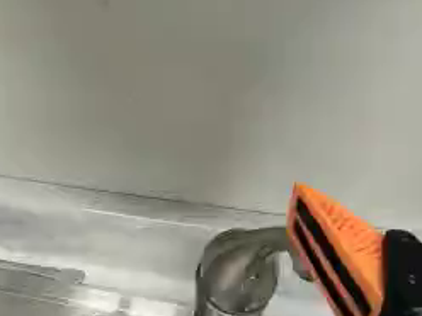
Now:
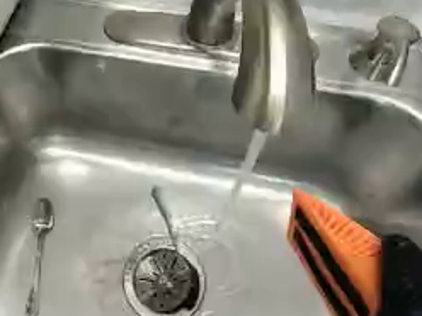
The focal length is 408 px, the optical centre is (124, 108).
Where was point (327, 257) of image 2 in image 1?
on the gripper
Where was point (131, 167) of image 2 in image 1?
out of view
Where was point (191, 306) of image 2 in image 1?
out of view
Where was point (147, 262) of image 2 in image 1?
out of view
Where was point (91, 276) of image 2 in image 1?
out of view
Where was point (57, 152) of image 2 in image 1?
out of view
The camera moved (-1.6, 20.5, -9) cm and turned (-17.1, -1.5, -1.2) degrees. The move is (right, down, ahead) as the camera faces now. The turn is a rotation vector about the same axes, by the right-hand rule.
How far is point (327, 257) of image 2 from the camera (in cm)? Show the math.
In image 1: it moves with the camera, so can't triangulate
Depth by eye: about 14.6 cm
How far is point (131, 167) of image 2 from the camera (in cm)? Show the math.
In image 1: out of view, so can't triangulate
Depth by eye: about 62.7 cm
